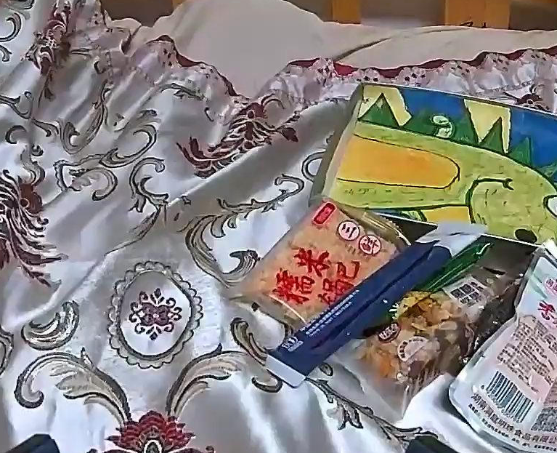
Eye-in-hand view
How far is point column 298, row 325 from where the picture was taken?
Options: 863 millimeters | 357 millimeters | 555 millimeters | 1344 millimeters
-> 357 millimeters
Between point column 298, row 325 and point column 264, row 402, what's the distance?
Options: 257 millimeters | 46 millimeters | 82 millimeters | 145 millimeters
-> 82 millimeters
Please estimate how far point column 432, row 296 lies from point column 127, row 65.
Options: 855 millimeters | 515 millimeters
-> 515 millimeters
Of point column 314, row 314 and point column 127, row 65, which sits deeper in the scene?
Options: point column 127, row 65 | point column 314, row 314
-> point column 127, row 65
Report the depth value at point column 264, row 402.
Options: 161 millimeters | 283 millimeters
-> 283 millimeters
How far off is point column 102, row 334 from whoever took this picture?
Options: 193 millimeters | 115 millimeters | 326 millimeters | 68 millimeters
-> 326 millimeters
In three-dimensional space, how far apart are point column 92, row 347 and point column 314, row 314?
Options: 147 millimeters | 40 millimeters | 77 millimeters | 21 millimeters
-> 147 millimeters
